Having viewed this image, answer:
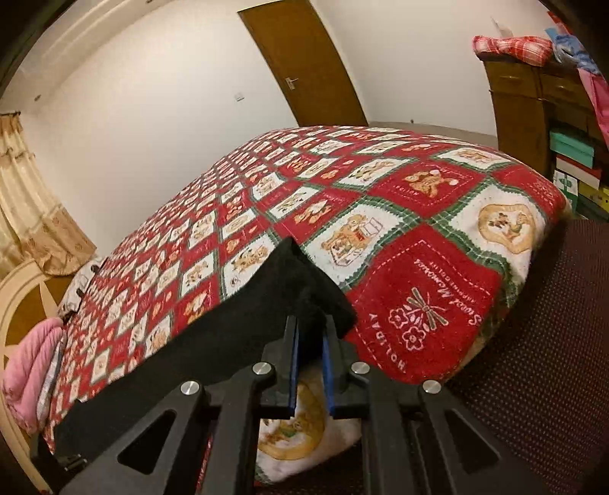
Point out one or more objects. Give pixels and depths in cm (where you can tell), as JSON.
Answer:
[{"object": "pants", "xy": [297, 289]}, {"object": "wooden dresser", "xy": [522, 99]}, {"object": "brown door", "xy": [305, 65], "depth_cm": 192.9}]

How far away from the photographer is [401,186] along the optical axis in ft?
0.665

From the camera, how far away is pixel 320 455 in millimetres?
94

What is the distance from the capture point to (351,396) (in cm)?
6.7

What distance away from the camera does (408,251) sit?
0.142 meters

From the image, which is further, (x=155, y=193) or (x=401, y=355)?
(x=155, y=193)

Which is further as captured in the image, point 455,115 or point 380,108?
point 380,108

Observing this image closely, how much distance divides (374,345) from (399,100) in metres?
2.636

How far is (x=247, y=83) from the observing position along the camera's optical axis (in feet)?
6.093

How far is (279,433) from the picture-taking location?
0.342ft

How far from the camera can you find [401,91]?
174.7 cm

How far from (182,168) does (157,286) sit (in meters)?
2.086

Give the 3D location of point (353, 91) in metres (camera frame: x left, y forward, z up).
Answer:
(-0.581, 2.288, 2.105)

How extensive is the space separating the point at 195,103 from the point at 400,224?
99.14 inches

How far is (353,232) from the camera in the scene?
0.645ft

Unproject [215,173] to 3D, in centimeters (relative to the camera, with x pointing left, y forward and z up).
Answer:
(50.5, 115.7, 48.9)

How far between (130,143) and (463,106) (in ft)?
10.039
